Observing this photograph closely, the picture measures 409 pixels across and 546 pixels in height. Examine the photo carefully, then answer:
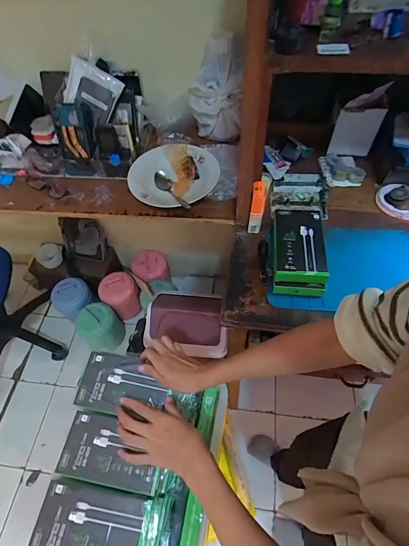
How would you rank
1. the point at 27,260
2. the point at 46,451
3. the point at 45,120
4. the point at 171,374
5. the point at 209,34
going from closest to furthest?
1. the point at 171,374
2. the point at 209,34
3. the point at 45,120
4. the point at 46,451
5. the point at 27,260

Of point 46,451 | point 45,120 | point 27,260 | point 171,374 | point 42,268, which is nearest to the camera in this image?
point 171,374

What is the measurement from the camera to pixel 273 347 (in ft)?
1.479

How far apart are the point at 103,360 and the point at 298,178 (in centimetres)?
58.9

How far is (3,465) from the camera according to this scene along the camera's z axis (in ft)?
3.739

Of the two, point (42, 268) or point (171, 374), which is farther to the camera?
point (42, 268)

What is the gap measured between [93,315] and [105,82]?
799 millimetres

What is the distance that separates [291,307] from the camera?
589 mm

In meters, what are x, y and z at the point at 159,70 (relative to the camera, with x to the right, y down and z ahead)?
(-0.121, -0.543, 0.838)

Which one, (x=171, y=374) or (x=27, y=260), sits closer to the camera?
(x=171, y=374)

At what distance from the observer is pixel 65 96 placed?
0.706m

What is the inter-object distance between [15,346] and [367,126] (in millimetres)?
1426

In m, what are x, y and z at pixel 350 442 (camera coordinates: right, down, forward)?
(0.206, 0.238, 0.441)

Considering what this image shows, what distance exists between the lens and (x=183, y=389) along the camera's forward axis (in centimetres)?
50.1

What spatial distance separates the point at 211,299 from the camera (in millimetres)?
1065

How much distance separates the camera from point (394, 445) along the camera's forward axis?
230 millimetres

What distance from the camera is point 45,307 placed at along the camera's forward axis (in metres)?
1.453

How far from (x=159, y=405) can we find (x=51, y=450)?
3.047 ft

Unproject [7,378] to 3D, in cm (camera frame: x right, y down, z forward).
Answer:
(-80.6, 43.1, 128.2)

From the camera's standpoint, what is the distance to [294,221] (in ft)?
2.011

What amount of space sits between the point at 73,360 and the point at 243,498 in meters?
0.821

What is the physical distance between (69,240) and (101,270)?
18.4 cm

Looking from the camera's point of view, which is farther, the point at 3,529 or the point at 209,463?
the point at 3,529
